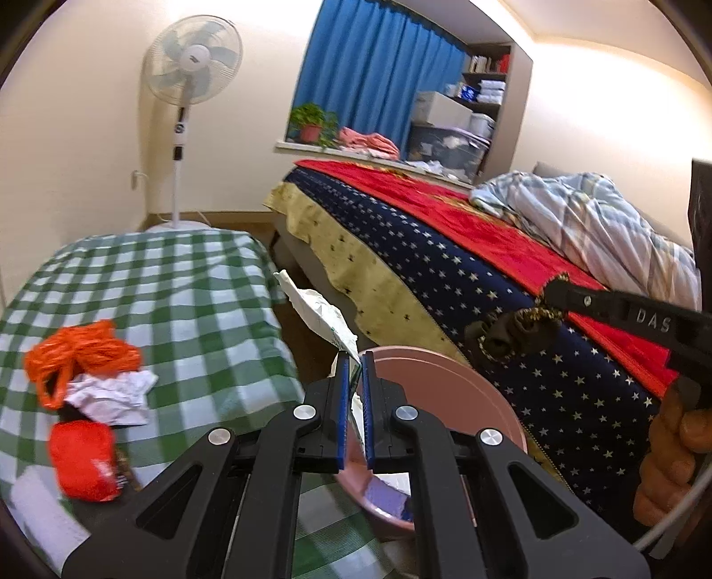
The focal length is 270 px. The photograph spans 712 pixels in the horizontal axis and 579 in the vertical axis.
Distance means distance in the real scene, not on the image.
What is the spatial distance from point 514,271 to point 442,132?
2.152 meters

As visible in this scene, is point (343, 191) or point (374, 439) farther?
point (343, 191)

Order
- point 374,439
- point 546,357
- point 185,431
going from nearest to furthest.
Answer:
1. point 374,439
2. point 185,431
3. point 546,357

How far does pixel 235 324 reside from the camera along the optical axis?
0.949 ft

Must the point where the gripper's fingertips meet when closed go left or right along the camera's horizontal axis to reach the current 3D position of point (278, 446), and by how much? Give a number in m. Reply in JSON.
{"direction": "left", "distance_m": 0.021}

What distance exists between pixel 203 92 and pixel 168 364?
1.190 m

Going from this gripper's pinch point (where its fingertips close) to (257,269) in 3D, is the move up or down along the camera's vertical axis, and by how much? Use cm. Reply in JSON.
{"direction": "up", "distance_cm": 6.8}

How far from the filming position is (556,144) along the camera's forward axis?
1821 mm

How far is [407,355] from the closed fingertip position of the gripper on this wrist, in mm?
242

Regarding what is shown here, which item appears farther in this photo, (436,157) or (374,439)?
(436,157)

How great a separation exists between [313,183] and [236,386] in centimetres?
71.4

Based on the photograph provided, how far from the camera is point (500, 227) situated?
587 mm

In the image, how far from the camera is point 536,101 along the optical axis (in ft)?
5.986

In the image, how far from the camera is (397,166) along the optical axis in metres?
1.725

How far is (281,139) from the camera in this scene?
52.27 inches

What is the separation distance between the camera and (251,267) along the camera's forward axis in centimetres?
41.1

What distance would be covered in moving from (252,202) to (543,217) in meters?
1.426

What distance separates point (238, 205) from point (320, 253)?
95.7 centimetres

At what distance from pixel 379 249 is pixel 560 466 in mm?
463

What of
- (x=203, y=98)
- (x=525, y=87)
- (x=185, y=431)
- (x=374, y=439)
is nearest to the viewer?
(x=374, y=439)

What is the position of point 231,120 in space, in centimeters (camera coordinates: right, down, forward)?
(-64.9, -88.5, 112.1)

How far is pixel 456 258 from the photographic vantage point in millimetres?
377

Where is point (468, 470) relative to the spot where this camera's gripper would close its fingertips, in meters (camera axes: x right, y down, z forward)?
(0.033, 0.017, -0.068)

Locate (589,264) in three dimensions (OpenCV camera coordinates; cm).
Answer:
(58.5, -6.6, 49.9)

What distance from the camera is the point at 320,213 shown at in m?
0.739

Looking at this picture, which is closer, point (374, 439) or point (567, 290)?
point (374, 439)

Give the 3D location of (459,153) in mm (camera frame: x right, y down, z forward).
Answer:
(869, -1157, 1988)
